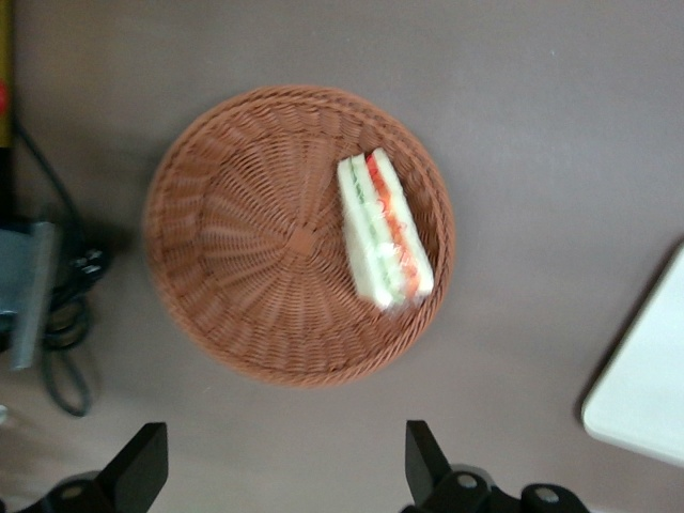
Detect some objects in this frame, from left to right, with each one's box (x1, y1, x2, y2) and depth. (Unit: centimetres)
- brown wicker basket: [145, 87, 455, 387], 42.4 cm
- wrapped sandwich: [338, 149, 434, 310], 33.2 cm
- white tray: [582, 245, 684, 466], 49.0 cm

